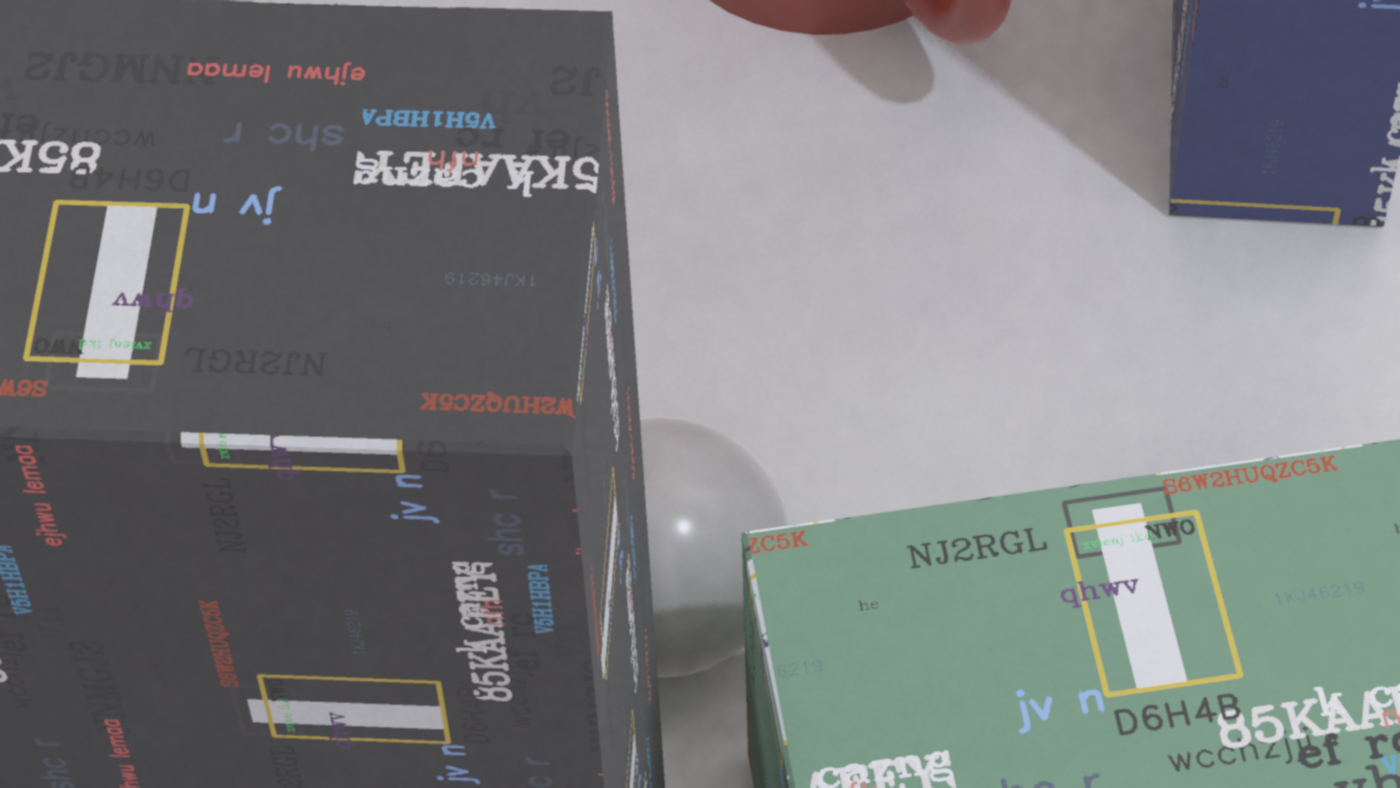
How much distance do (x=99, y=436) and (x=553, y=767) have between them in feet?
0.270

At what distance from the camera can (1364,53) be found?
0.619 m

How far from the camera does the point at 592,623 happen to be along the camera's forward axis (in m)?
0.420

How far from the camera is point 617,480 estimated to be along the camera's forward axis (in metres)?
0.451

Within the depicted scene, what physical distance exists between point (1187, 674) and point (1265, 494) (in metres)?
0.034

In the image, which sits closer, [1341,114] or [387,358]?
[387,358]

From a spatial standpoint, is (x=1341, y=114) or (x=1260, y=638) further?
(x=1341, y=114)

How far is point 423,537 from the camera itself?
1.313 ft

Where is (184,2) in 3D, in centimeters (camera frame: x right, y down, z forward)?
(-5.9, -4.5, 42.0)

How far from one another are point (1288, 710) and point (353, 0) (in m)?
0.257

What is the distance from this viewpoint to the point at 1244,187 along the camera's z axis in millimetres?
653

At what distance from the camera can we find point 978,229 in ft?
2.171

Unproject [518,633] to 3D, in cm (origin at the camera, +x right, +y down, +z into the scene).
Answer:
(-2.1, 2.7, 41.6)

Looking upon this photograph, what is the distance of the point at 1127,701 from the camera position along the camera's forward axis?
52.6cm

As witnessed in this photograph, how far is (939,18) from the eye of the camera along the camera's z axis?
25.67 inches

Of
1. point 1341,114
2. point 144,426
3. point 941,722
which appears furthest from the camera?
point 1341,114

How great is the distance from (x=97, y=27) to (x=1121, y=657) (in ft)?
0.621

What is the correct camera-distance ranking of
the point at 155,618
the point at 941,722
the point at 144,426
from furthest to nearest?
the point at 941,722
the point at 155,618
the point at 144,426

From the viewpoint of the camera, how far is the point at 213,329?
39.4 cm

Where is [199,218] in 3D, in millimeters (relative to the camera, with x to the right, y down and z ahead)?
(-55, -19, 403)

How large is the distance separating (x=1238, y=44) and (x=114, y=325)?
0.913 feet

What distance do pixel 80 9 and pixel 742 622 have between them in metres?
0.202

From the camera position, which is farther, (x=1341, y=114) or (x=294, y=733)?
(x=1341, y=114)
